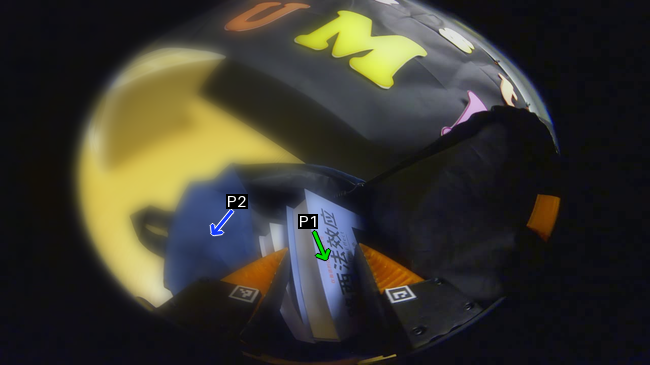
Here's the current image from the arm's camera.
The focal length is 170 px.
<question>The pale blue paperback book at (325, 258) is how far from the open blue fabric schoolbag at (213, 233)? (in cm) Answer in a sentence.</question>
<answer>I get 11.5 cm.</answer>
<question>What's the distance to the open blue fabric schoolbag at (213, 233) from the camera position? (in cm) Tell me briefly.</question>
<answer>Approximately 12.8 cm.</answer>
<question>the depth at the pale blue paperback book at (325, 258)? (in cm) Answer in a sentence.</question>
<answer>Its depth is about 10.8 cm.</answer>
